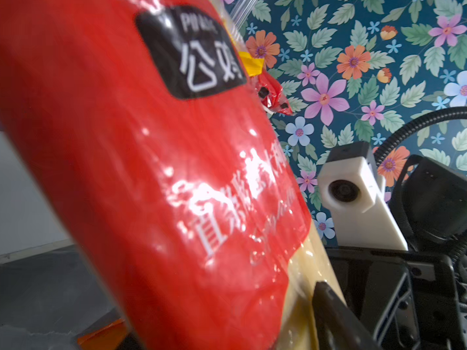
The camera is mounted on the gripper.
Tell the distance of the fingers tips to the red pasta bag at <99, 59>. Use cm. Answer in JSON.
Answer:
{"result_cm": 9.3}
